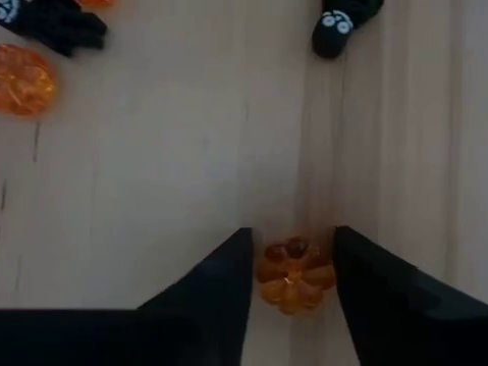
* **end-effector offset to the orange Halloween decoration at 14,84 (centimeters; use signs: + is left and up and forward):** +9.3, +4.8, +2.0
